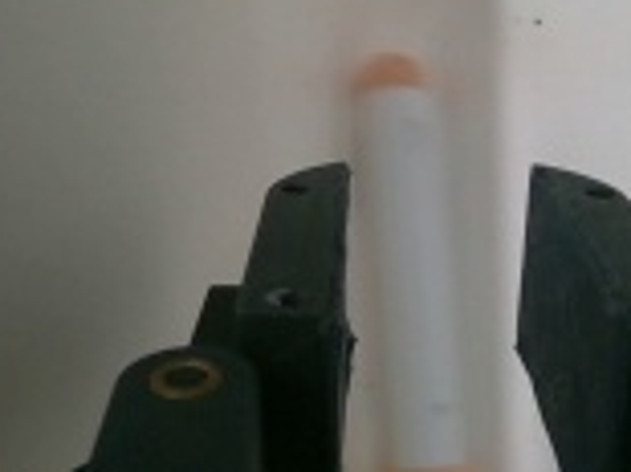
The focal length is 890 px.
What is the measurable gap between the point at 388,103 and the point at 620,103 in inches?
2.14

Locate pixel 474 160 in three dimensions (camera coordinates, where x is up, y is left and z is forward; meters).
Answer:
(0.017, -0.036, 0.197)

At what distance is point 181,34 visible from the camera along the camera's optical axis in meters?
0.110

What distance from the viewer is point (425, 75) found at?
0.193m

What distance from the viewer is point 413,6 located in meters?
0.189

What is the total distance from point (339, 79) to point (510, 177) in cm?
5.2

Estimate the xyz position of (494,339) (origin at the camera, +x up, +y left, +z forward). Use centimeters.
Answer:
(-2.2, -3.8, 18.7)

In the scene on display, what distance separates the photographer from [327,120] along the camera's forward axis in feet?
0.539

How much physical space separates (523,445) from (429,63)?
0.277 feet

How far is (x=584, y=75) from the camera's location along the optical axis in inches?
7.83

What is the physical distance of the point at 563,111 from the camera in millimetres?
199

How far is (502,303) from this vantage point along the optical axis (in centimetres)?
19.0

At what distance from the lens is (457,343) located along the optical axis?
18.0 cm

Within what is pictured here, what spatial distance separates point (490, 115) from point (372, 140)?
1.35 inches

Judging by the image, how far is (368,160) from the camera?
183 mm

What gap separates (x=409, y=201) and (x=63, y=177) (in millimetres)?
107

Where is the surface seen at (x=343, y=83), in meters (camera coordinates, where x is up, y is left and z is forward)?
(0.030, -0.006, 0.172)
